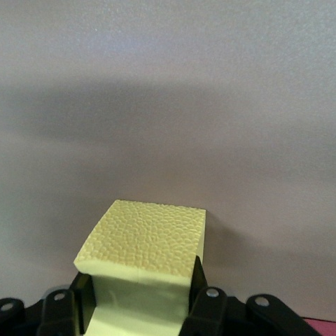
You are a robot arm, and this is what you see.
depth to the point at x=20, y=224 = 217 mm
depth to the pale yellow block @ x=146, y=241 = 137 mm
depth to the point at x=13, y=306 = 103 mm
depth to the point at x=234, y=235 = 173 mm
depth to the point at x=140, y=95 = 156 mm
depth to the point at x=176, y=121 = 156 mm
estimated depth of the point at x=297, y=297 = 178 mm
